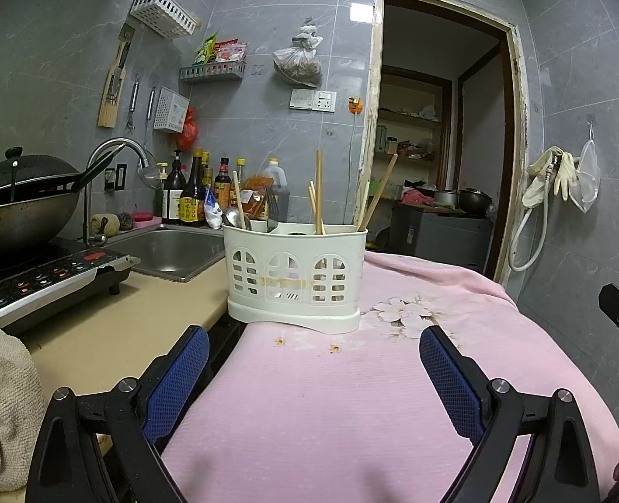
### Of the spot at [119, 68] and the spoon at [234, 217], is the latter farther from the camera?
no

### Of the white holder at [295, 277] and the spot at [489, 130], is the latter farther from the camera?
yes

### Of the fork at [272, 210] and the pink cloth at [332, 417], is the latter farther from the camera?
no

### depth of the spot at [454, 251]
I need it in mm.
1342mm.

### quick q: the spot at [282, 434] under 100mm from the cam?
no

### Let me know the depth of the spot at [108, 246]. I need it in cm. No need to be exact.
Somewhere near 54cm.

